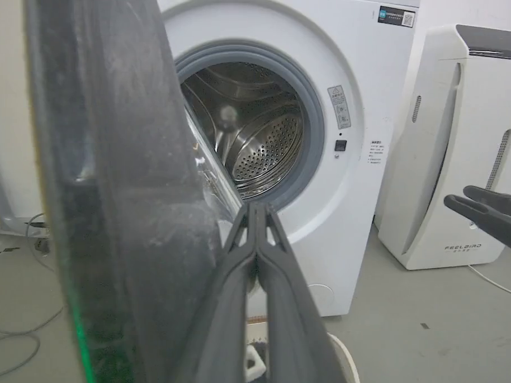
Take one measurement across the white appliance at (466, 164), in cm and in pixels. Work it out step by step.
Actual span ≈ 73.6 cm
Opposite edges: (435, 267), (507, 31)
Span in the image = √((507 - 435)² + (267 - 31)²) = 247 px
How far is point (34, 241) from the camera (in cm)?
100.1
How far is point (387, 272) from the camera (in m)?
0.932
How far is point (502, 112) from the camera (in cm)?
69.4
